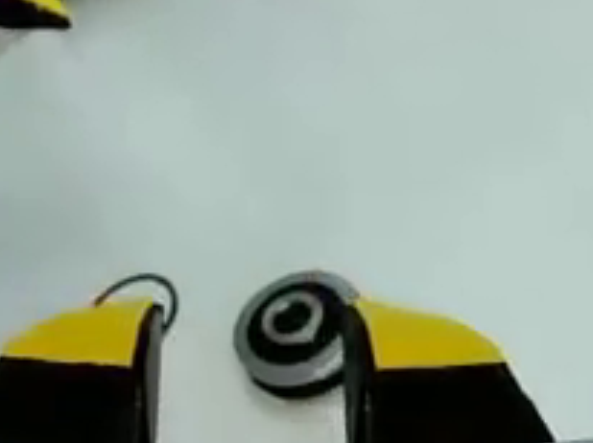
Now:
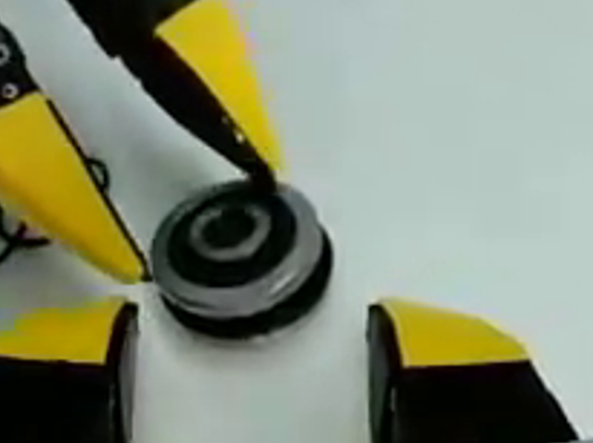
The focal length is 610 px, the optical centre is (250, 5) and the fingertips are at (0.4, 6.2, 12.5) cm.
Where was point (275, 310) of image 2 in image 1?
[333, 374]
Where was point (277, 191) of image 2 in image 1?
[321, 279]
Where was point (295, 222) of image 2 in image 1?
[341, 304]
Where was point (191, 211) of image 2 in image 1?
[260, 305]
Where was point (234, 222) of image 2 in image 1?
[295, 311]
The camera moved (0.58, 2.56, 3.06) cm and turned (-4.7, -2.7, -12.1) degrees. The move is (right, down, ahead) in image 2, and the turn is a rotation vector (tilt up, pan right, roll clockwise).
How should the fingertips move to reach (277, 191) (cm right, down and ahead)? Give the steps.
Same point in image 1: (321, 279)
Lens distortion: too large to triangulate
Estimated depth ≈ 14.6 cm
Right of the camera ≈ 0.7 cm
Down from the camera ≈ 4.6 cm
Offset = (right, down, depth) − fingertips = (0.7, 4.6, 14.6) − (0.4, 6.2, 12.5) = (0.3, -1.6, 2.1) cm
Is that point where the fingertips would close? no
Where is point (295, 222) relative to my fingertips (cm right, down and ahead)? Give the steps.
Same point in image 1: (341, 304)
Lens distortion: too large to triangulate
Estimated depth ≈ 13.6 cm
Right of the camera ≈ 1.0 cm
Down from the camera ≈ 5.1 cm
Offset = (right, down, depth) − fingertips = (1.0, 5.1, 13.6) − (0.4, 6.2, 12.5) = (0.6, -1.1, 1.1) cm
Is that point where the fingertips would close? maybe
